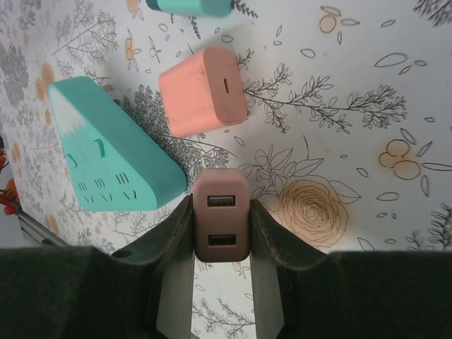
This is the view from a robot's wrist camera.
3 cm forward along the gripper axis — would that still leave it short of the teal triangular socket @ (106, 163)? Answer yes or no.
=> Yes
Is the salmon plug @ (201, 90) beyond where the jaws end up after a 2 cm advance along their pointing direction? Answer yes or no.
=> Yes
Whether the salmon plug @ (201, 90) is to the gripper's right. Answer yes or no.
=> No
Figure out the distance from the fingertips to the dusky pink plug @ (221, 233). Measure in cm.
=> About 2.5 cm
Compared with the jaws, is the teal triangular socket @ (106, 163) on the left or the right?
=> Left
